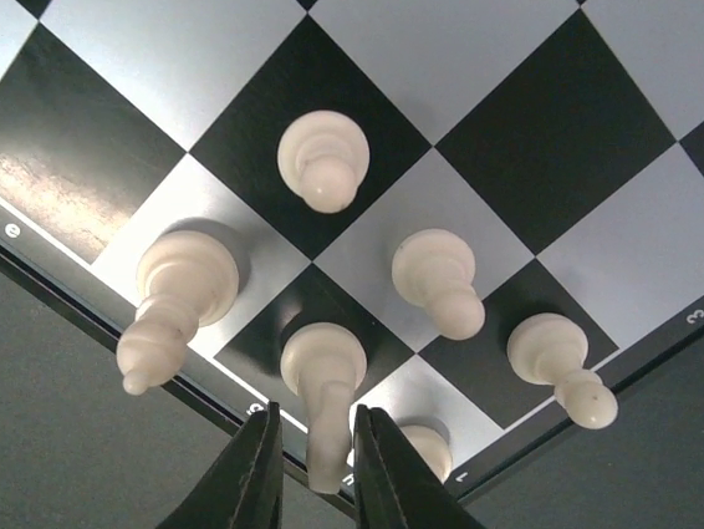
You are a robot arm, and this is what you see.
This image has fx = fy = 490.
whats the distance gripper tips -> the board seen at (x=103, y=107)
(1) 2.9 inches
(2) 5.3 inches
1
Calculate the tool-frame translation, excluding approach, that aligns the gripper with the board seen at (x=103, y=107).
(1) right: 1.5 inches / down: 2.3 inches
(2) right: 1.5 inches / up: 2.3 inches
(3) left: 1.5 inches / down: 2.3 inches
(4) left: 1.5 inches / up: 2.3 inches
4
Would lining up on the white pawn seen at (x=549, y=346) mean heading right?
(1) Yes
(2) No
1
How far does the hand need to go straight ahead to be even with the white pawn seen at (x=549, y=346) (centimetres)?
1.0 centimetres
